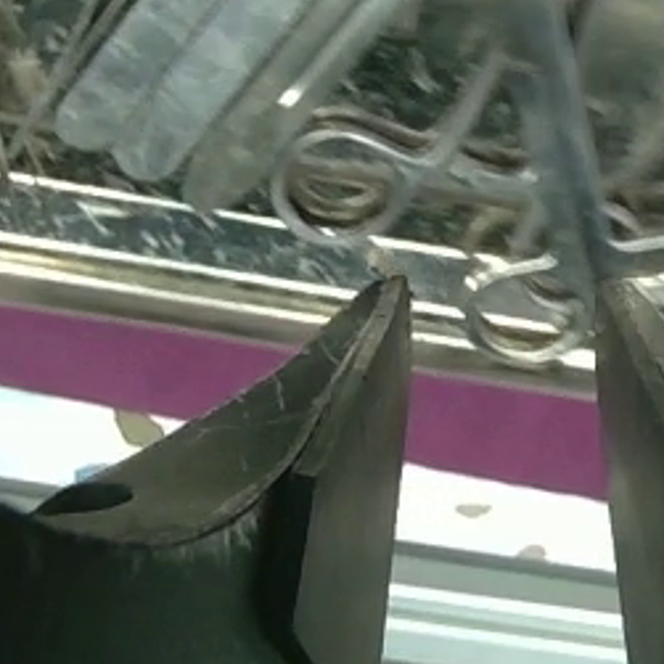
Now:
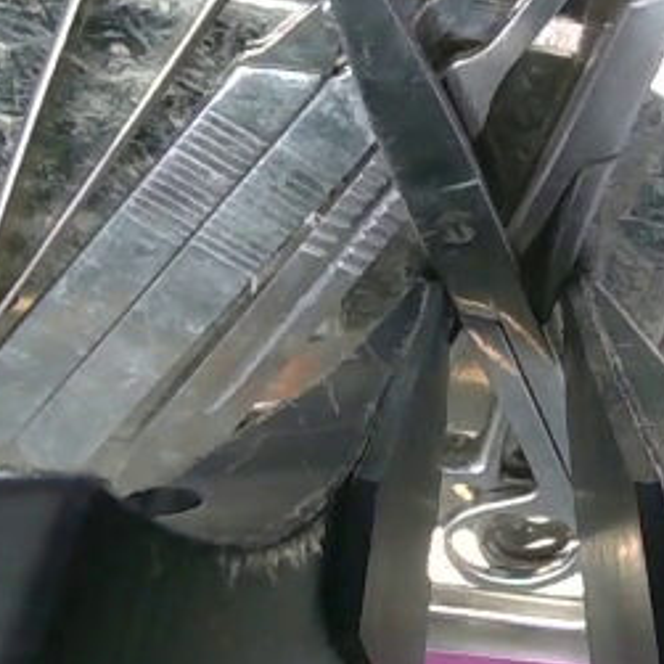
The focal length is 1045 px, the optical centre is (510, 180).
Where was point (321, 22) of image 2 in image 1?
out of view
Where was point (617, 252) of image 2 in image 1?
out of view
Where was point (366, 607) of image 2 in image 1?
on the gripper
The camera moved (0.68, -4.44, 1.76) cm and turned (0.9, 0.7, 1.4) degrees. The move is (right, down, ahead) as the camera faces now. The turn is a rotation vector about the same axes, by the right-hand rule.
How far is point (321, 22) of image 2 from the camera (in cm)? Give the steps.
Same point in image 1: out of view, so can't triangulate
Depth by eye ~ 12.1 cm
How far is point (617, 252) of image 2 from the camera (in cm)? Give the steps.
Same point in image 1: out of view, so can't triangulate
Depth by eye ~ 14.5 cm
